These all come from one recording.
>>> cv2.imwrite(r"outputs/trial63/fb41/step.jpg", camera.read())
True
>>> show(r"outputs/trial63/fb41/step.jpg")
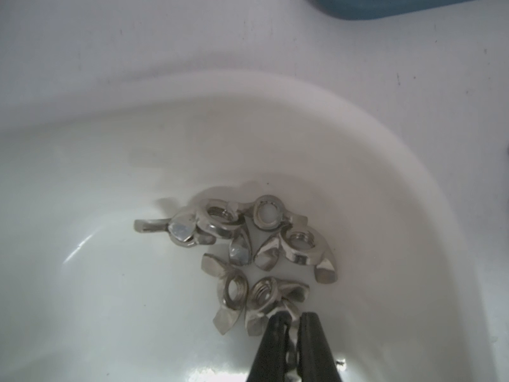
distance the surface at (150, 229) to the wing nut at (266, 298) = 6 centimetres
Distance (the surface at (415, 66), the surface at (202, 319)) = 16 centimetres
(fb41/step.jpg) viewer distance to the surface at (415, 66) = 10 centimetres
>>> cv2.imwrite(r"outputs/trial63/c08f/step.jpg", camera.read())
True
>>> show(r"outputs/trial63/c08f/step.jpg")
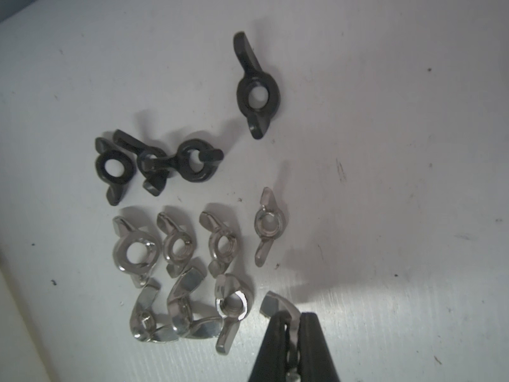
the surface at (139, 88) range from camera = 11 centimetres
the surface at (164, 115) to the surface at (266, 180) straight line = 6 centimetres
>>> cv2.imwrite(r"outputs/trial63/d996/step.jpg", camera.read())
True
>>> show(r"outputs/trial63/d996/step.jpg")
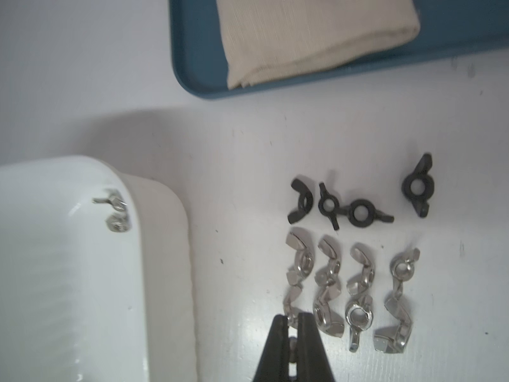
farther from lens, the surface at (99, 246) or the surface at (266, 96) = The surface at (99, 246)
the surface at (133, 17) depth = 22 centimetres
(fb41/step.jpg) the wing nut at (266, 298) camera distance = 10 centimetres
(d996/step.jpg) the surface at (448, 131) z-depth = 14 centimetres
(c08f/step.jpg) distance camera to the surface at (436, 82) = 9 centimetres
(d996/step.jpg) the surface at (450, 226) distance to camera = 14 centimetres
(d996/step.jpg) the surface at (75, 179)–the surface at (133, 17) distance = 16 centimetres
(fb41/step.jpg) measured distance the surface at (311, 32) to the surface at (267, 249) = 10 centimetres
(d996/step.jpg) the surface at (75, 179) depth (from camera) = 19 centimetres
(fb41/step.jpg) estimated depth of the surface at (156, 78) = 12 centimetres
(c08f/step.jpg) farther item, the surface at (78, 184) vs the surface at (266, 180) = The surface at (78, 184)
